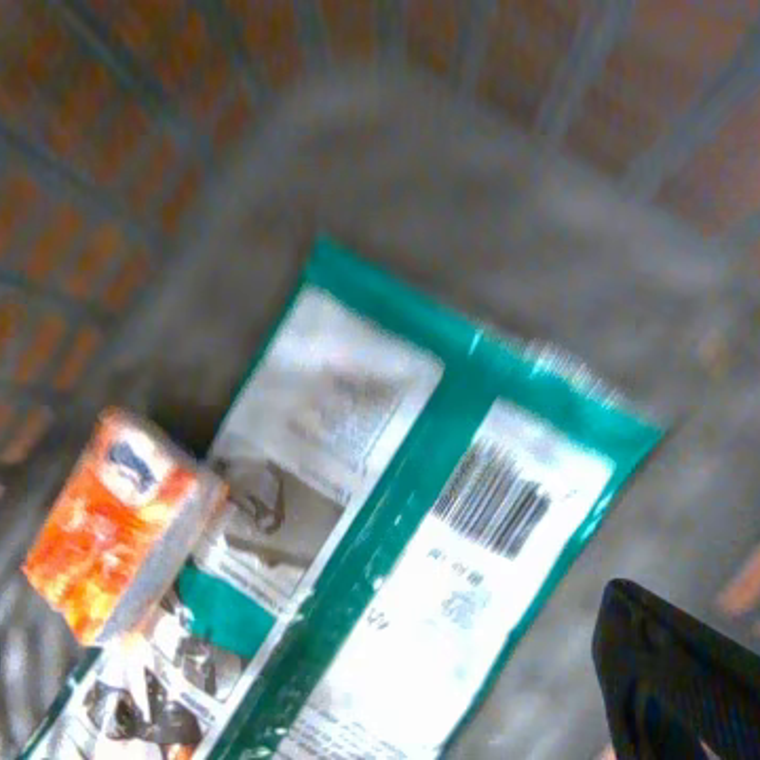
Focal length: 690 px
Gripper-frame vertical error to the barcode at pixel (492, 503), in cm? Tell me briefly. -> Shift 7.6cm down.
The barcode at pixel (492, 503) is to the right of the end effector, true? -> yes
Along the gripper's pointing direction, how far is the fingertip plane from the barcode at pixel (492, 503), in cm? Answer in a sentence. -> Measured along the approach axis, the fingertips are short of the barcode at pixel (492, 503) by 13.2cm.
